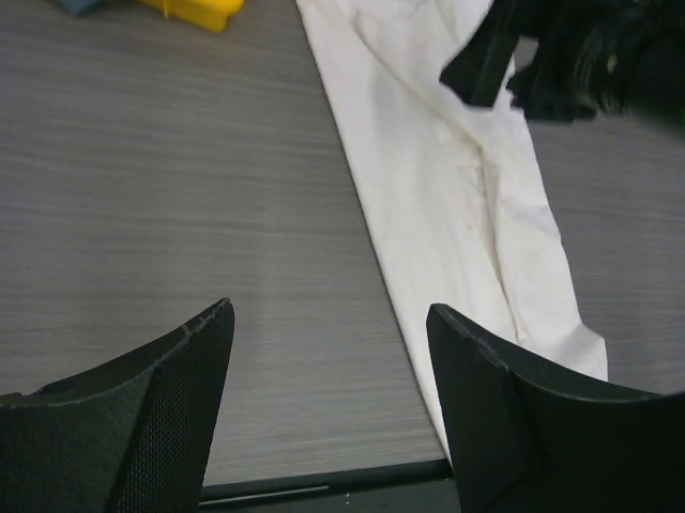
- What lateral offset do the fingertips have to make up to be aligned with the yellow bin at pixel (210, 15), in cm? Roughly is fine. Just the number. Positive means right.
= -12
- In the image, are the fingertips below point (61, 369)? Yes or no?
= No.
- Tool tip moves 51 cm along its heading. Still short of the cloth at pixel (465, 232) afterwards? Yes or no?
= No.
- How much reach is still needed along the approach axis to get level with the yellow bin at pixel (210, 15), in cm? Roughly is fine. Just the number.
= 34
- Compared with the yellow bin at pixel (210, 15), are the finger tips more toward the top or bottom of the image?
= Bottom.
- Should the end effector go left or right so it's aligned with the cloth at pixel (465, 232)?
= right
